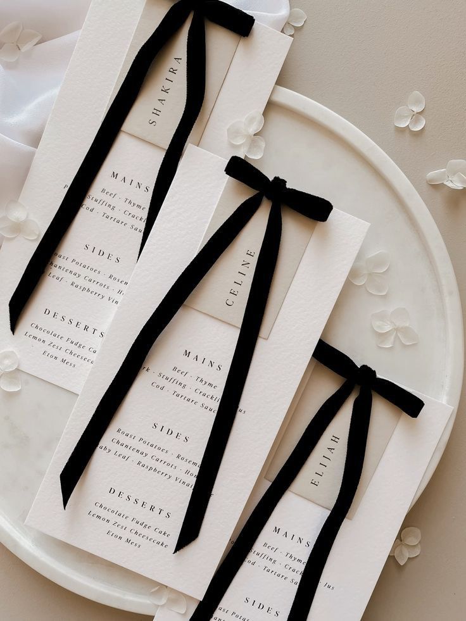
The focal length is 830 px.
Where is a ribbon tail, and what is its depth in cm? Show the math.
Position in the image: (233, 380)
Edges: (180, 549), (278, 205)
Apparent span = sqrt((278 - 180)^2 + (549 - 205)^2) = 358 px
Real span ≈ 18.2 cm
Depth = focal length * real span / apparent span = 830 * 18.2 / 358 = 42.2 cm
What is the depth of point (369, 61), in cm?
48.3
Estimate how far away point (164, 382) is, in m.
0.429
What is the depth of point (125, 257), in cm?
44.0
